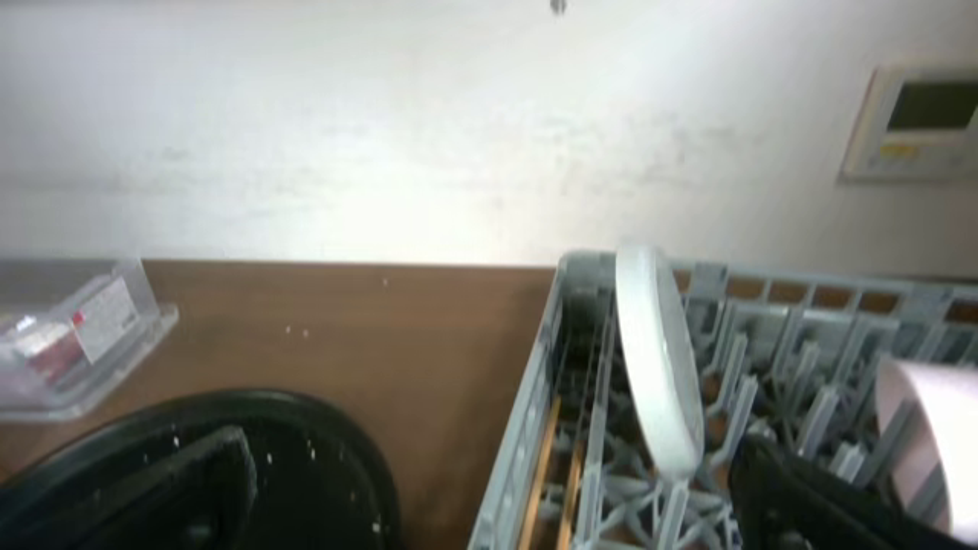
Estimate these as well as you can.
How far past the fingertips, in the pointing direction, is the wooden stick near column 555, row 407? Report lengths in inches. Reply in plain English.
Answer:
The forward distance from the fingertips along the tool axis to the wooden stick near column 555, row 407 is 11.4 inches.
I need to line up with the wooden stick near column 555, row 407. How far sideways? Report lengths in inches. Reply in plain English.
Answer:
The lateral shift required before the jaws line up with the wooden stick near column 555, row 407 is 2.5 inches right.
